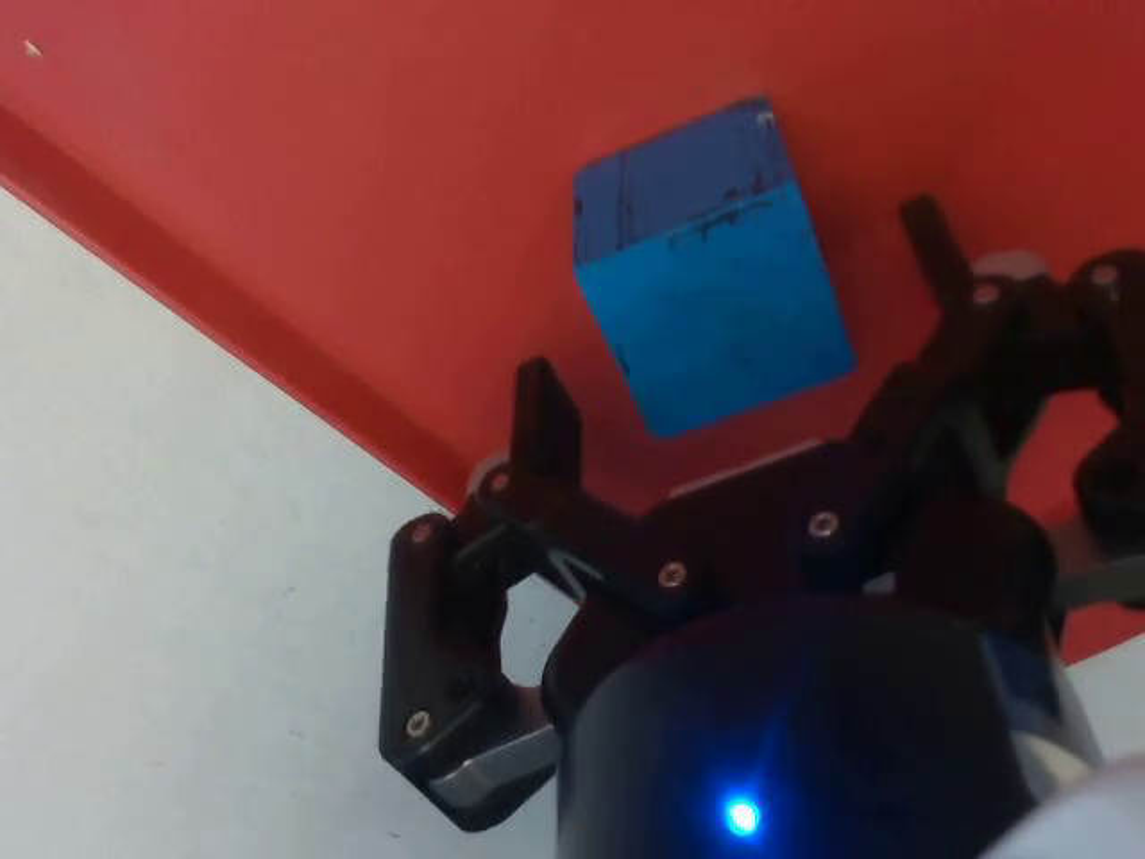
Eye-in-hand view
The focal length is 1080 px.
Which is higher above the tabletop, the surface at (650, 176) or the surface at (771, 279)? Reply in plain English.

It's the surface at (771, 279).

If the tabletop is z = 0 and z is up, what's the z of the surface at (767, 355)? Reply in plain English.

It's 5.2 cm up.

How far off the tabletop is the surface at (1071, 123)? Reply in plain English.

Its height is 0.0 cm.

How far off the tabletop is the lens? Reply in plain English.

It's 25.5 cm up.

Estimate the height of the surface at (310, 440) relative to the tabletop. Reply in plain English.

Its height is 0.0 cm.

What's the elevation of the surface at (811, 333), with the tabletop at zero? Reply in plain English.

It's 5.3 cm up.

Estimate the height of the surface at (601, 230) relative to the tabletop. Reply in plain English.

Its height is 3.9 cm.

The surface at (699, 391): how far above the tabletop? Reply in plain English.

It's 5.2 cm up.

